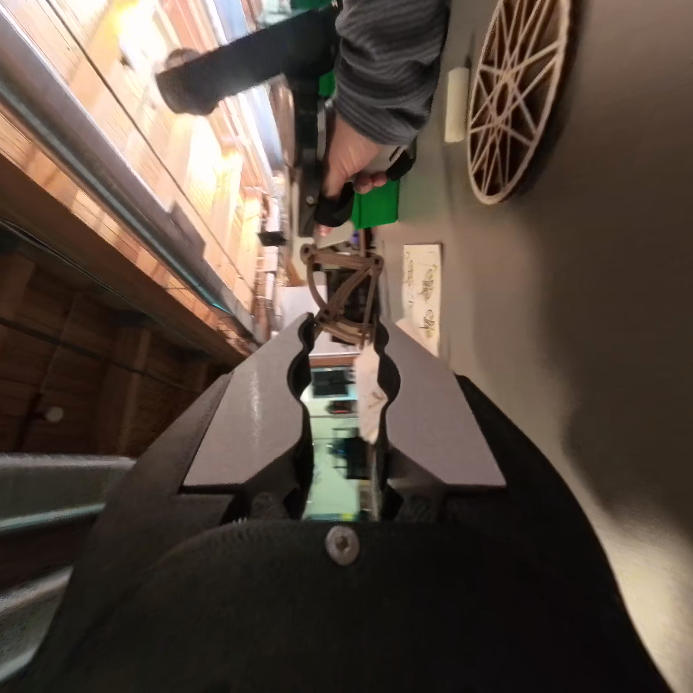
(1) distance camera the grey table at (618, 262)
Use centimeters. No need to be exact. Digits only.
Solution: 6
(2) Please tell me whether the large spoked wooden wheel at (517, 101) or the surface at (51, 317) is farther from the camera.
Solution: surface at (51, 317)
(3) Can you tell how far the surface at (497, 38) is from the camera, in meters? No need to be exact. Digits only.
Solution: 0.10
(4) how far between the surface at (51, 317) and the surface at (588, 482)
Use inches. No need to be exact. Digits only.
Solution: 144
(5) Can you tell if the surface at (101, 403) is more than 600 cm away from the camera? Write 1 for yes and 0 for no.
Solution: 0
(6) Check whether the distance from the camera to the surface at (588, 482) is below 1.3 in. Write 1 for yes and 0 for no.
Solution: 0
